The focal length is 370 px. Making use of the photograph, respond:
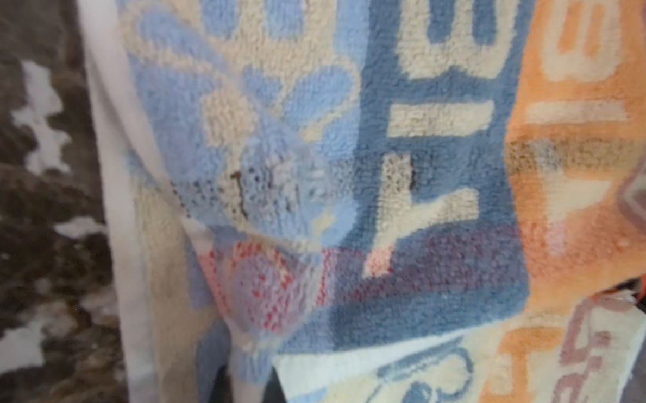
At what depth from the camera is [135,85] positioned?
67 millimetres

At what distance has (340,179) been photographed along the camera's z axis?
0.10 m

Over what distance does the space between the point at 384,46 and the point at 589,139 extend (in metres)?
0.09

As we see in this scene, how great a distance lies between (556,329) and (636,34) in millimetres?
111

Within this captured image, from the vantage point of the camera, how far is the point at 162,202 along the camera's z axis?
7.9cm

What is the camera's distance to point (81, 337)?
0.08m

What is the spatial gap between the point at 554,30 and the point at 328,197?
0.09 meters

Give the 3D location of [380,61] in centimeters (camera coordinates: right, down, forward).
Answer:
(1.3, -3.3, 9.3)

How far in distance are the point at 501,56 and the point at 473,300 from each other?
6.6cm

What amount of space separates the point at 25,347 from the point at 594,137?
0.590ft

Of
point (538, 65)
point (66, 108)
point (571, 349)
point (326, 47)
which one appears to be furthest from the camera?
point (571, 349)

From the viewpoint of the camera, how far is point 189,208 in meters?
0.08

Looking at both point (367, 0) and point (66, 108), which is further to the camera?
point (367, 0)

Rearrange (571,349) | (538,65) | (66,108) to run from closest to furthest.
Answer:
(66,108), (538,65), (571,349)

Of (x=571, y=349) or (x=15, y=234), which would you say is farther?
(x=571, y=349)

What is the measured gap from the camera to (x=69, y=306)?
2.92 inches

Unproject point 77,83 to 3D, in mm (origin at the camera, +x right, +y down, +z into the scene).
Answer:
(-50, -22, 65)

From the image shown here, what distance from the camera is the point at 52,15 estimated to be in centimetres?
5.9

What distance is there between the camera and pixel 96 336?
80 mm

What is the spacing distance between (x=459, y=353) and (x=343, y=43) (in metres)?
0.12

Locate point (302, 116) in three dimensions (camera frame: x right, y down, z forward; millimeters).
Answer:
(-5, -19, 87)

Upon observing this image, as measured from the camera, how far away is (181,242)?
0.08m

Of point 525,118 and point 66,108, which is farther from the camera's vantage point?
point 525,118
